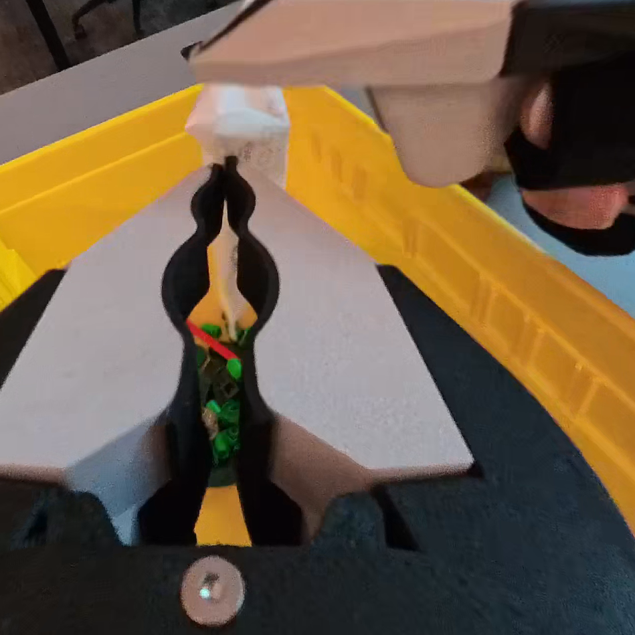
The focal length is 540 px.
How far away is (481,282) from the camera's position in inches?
9.38

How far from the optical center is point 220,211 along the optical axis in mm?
124

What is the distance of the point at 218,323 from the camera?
0.322 meters

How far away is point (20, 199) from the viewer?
287mm

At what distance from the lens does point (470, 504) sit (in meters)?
0.070

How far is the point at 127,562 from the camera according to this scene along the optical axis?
55mm

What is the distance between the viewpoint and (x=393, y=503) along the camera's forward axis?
0.225 feet

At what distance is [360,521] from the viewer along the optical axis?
65 millimetres

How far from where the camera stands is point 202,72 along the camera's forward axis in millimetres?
111
